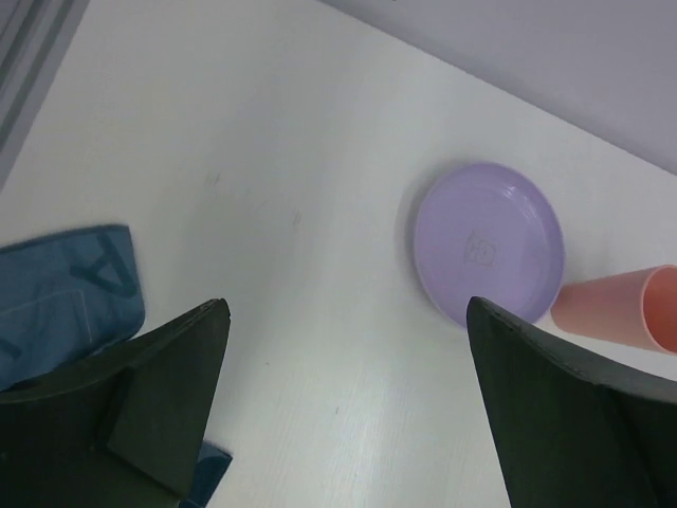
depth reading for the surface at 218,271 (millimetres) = 397
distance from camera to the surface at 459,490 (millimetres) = 438
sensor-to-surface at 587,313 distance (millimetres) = 448
